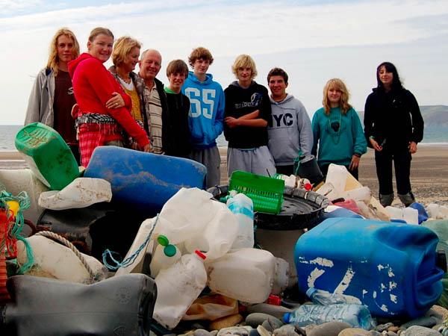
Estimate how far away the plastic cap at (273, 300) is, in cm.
390.8
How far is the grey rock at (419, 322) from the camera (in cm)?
352.5
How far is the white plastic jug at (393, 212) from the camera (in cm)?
571.9
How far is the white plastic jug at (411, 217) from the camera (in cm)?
566.8
